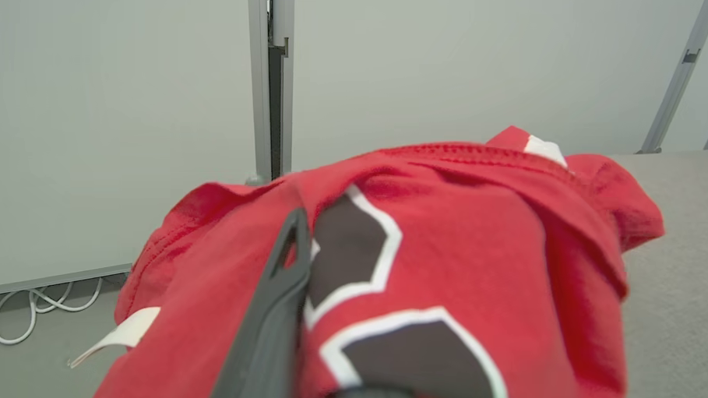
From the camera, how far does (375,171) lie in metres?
0.095

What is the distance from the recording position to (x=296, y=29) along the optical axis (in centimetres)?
65.1

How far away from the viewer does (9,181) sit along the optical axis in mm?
570

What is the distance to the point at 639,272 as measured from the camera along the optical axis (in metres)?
0.346

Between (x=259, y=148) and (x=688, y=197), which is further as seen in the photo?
(x=259, y=148)

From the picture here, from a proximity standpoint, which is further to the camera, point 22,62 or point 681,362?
point 22,62

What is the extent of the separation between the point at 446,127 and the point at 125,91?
0.647 m

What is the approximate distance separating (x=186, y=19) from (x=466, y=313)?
2.145 feet

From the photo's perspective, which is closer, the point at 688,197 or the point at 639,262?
the point at 639,262

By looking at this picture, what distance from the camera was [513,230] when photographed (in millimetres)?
85

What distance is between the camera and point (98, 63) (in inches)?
21.68

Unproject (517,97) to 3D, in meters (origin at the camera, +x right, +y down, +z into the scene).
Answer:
(0.375, -0.233, 0.911)

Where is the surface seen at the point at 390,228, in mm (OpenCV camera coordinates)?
(8, 6, 81)

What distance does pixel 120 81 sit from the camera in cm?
57.5

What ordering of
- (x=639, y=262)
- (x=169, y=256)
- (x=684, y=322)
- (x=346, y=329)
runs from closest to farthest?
(x=346, y=329) → (x=169, y=256) → (x=684, y=322) → (x=639, y=262)

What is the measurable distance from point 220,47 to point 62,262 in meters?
0.504

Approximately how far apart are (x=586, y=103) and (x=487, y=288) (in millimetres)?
1118

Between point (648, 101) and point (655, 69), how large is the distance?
91 mm

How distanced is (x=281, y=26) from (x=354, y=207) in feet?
2.103

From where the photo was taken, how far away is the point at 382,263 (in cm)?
7.4

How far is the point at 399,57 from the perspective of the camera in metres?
0.748

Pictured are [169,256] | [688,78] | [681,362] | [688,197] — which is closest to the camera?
[169,256]

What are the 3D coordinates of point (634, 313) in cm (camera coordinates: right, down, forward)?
(21.2, 8.7, 30.2)
